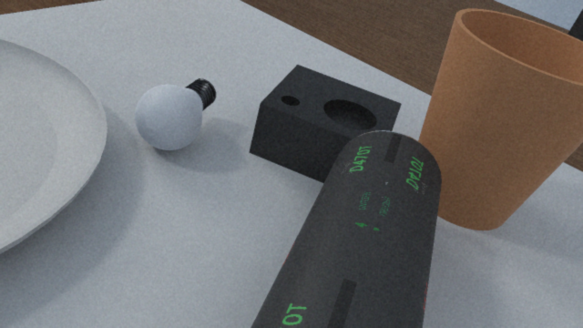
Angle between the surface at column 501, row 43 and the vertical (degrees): 8°
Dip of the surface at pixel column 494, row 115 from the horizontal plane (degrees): 82°
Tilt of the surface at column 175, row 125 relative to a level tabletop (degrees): 69°
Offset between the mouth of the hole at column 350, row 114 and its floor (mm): 7 millimetres
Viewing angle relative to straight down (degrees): 55°
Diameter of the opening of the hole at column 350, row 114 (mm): 31 millimetres
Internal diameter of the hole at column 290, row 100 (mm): 11 millimetres
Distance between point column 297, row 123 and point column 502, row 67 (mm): 102 millimetres
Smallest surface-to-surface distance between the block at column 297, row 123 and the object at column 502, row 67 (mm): 15 millimetres
